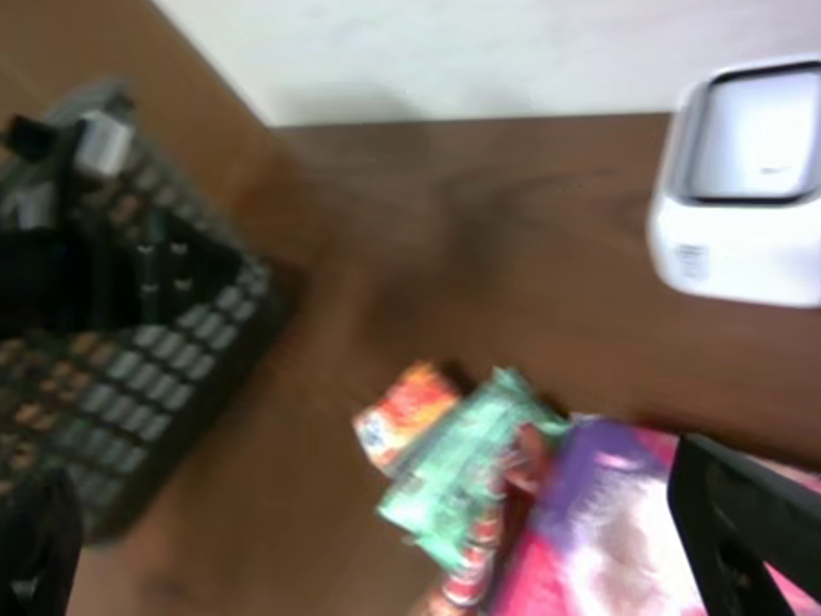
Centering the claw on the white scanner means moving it 22 centimeters to the right and 1 centimeter up.
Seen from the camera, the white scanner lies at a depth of 31 centimeters.
